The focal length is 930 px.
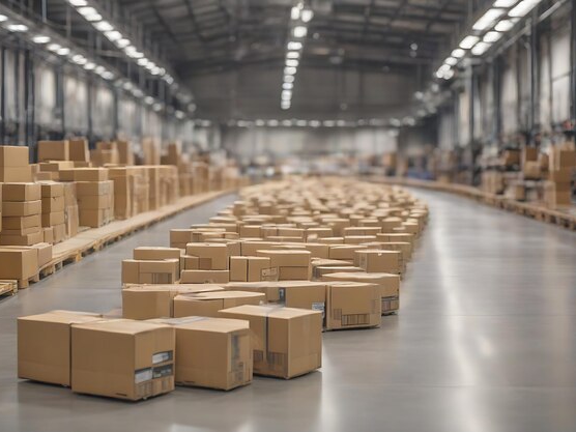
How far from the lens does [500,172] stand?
23.9 metres

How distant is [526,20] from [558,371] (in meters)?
18.8

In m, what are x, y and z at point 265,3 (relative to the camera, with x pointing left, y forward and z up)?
(0.68, 28.39, 6.48)

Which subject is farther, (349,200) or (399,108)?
(399,108)

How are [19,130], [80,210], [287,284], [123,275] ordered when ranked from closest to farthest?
[287,284]
[123,275]
[80,210]
[19,130]

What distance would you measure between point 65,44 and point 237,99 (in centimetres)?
2446

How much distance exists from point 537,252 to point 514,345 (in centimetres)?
619

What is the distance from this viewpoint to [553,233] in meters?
14.5

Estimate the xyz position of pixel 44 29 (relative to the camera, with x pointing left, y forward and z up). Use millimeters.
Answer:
(4138, 15760, 3163)

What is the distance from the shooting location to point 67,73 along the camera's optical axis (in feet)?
80.1

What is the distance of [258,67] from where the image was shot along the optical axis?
4128 cm

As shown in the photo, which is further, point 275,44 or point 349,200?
point 275,44

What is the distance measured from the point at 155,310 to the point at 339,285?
1235 mm

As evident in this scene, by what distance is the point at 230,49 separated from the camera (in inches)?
1427

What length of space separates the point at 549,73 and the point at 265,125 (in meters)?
21.0

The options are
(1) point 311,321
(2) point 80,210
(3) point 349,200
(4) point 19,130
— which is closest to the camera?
(1) point 311,321

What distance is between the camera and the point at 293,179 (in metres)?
34.1

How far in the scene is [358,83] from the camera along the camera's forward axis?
41.7 metres

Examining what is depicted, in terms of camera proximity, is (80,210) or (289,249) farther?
(80,210)

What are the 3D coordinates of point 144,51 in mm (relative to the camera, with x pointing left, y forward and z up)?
(3240, 20989, 3720)

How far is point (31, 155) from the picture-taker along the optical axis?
1762cm

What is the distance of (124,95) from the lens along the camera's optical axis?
30.5 m

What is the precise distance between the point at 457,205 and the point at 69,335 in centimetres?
1995
